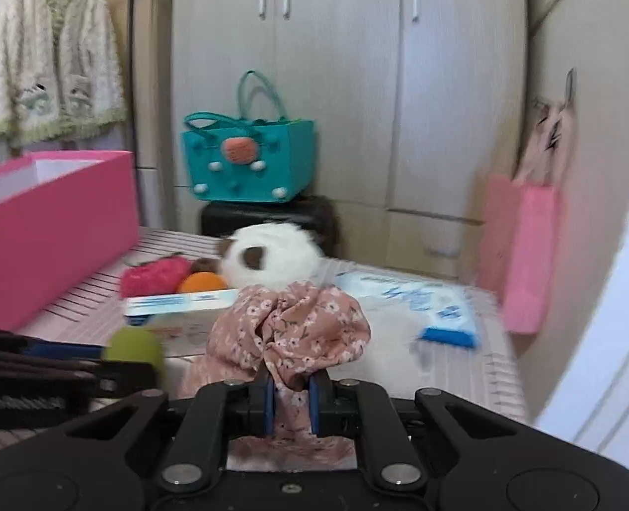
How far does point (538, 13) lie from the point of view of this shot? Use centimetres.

about 72.0 centimetres

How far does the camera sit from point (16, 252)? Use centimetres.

about 23.2 centimetres

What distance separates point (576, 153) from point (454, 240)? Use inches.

about 22.3 inches

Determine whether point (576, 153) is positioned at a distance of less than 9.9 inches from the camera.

no

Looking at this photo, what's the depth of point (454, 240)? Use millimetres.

about 1062 millimetres

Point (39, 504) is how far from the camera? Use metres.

about 0.036 metres

